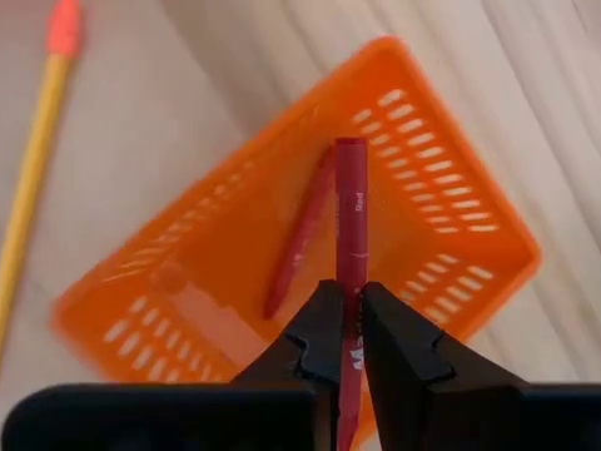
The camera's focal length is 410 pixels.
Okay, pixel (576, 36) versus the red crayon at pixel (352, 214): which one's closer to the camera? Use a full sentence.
Of the two, pixel (576, 36) and the red crayon at pixel (352, 214), the one nearest the camera is the red crayon at pixel (352, 214).

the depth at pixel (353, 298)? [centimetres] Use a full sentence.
The camera is separated from pixel (353, 298) by 10.1cm.

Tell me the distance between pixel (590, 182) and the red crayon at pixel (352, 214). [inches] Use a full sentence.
The segment joining pixel (590, 182) and the red crayon at pixel (352, 214) has a length of 8.2in.

